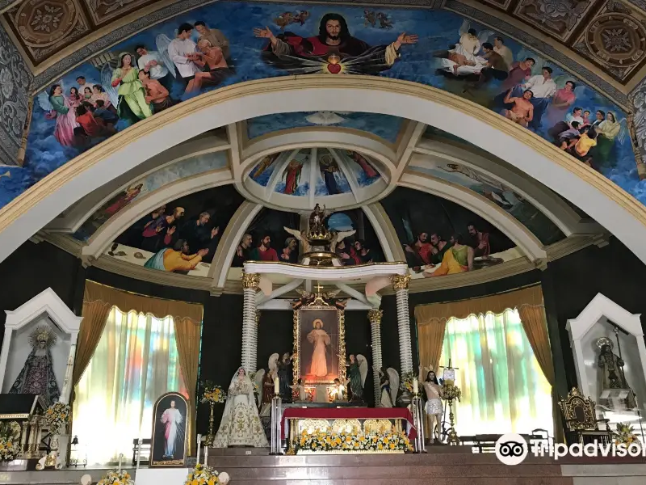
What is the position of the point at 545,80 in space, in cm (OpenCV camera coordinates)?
(373, -271, 929)

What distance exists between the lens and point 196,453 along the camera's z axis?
13.6 metres

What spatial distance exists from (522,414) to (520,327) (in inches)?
84.0

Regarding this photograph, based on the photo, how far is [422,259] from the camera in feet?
52.2

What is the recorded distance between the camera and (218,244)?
15497 millimetres

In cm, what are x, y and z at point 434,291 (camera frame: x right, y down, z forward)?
(319, 139, 1575)

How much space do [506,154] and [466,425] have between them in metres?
8.04

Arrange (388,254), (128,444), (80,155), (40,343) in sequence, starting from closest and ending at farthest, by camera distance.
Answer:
(80,155) → (40,343) → (128,444) → (388,254)

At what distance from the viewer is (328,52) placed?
9441mm

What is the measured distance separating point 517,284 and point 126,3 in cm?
1107

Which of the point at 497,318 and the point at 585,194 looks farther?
the point at 497,318

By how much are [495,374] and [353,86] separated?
883 centimetres

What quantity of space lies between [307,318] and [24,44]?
30.3 ft

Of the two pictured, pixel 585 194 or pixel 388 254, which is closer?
pixel 585 194

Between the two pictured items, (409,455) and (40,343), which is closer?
(409,455)

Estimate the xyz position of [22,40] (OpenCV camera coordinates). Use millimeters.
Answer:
(-4350, -2913, 7873)

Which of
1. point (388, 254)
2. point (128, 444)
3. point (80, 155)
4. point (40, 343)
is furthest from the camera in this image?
point (388, 254)

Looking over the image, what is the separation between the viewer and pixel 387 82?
9.54 metres

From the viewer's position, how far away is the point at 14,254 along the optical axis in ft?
36.5

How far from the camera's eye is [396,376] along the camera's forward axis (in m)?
14.8

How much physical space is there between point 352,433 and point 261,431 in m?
2.13

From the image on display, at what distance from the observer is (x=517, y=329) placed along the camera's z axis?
1433cm

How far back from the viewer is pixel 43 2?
7.67 metres
